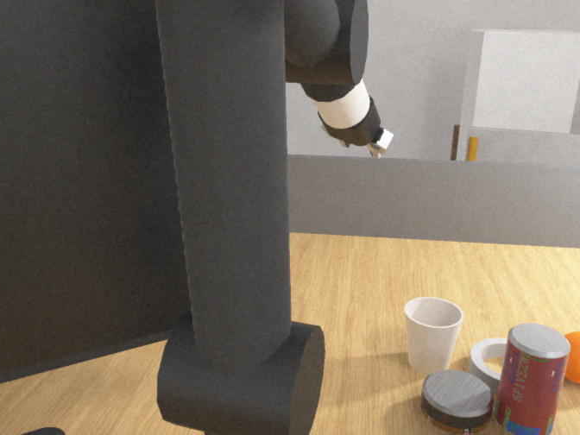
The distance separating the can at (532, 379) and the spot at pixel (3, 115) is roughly 0.580 metres.
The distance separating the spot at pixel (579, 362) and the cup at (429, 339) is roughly 0.192 metres.
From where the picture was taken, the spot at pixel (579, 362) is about 0.674 metres away.
